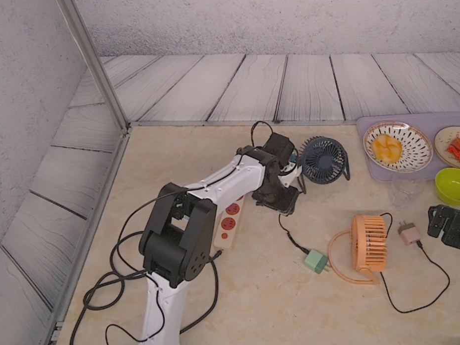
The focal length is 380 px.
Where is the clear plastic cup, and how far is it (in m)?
(406, 188), 1.038 m
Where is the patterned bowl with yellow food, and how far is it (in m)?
(398, 146), 1.122 m
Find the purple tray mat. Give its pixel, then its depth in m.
(433, 124), 1.220 m
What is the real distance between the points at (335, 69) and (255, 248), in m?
0.564
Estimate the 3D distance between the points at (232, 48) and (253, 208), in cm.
45.2
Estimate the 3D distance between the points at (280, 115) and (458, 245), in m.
0.709
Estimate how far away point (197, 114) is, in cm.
125.4
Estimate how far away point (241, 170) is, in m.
0.675
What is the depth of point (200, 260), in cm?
57.4
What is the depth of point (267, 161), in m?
0.726
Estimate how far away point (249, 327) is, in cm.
83.1
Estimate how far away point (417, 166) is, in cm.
108.8
